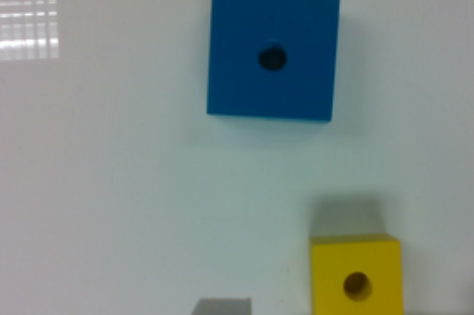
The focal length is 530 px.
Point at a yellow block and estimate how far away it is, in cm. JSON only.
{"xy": [355, 269], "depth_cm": 28.7}
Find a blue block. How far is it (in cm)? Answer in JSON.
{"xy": [273, 38], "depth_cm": 28.1}
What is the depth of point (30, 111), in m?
0.310
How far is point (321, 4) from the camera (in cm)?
28.2
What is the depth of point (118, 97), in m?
0.311
